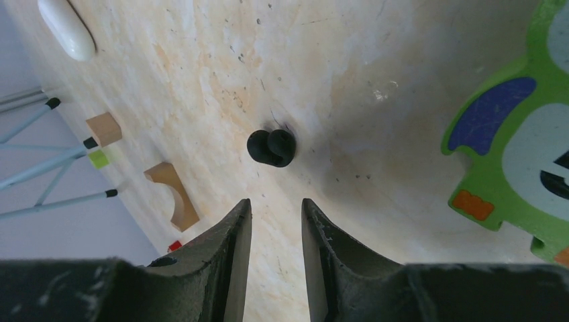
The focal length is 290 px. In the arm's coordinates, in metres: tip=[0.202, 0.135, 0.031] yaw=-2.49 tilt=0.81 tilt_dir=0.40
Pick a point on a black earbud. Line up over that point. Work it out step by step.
Black earbud: at (271, 147)
Where the gripper would land: (303, 183)
Offset right in the image: about -0.014 m
Offset up in the image: about 0.023 m
Image right, in the arm's axes = (cos(yaw), sin(yaw)) = (cos(-2.49), sin(-2.49)) = (-0.795, -0.606)
Image up, in the arm's axes = (-sin(yaw), cos(yaw)) = (0.606, -0.795)
Move = offset right * image right + offset up * image up = -0.014 * (-0.795, -0.606) + 0.023 * (0.606, -0.795) = (0.025, -0.010) m
Target = tip + move = (0.202, 0.135) + (0.025, -0.010) = (0.227, 0.125) m
Length of the move = sqrt(0.025^2 + (-0.010)^2) = 0.027 m
Lined up already (within 0.02 m)? 0.027 >= 0.02, so no
